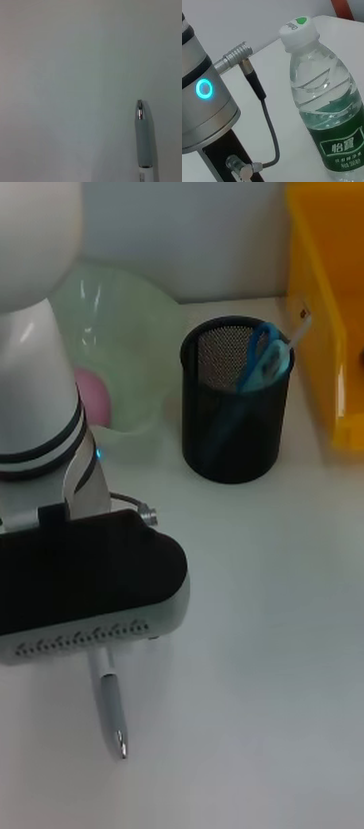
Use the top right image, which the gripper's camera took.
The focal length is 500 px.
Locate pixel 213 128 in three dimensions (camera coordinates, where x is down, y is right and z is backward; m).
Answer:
(0.024, -0.039, -0.322)

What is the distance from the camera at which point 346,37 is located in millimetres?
855

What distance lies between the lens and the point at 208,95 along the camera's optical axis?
319 millimetres

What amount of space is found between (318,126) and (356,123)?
0.035m

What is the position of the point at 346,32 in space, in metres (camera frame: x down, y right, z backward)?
(-0.097, 0.123, -0.868)

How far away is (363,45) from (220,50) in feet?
0.919

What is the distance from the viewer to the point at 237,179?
34.4 centimetres

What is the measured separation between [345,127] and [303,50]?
0.083 m

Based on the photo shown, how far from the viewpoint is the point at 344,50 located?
0.808 meters

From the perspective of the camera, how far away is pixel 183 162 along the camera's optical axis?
2.347 feet

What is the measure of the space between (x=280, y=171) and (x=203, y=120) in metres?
0.290

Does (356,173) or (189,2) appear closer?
(356,173)

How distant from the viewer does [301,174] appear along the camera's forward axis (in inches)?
22.49

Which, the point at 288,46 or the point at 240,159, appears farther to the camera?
the point at 288,46

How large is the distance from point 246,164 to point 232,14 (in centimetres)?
62.2

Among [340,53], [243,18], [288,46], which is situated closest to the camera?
[288,46]

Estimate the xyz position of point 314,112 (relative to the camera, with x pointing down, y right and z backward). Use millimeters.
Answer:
(20, 39, -469)

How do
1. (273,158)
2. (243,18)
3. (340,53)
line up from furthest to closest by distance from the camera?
1. (243,18)
2. (340,53)
3. (273,158)

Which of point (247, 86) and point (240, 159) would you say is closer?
point (240, 159)

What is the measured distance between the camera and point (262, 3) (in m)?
0.951

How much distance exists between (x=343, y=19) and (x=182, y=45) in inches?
25.67

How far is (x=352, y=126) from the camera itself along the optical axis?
1.547 ft

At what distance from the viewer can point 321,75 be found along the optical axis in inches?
18.07
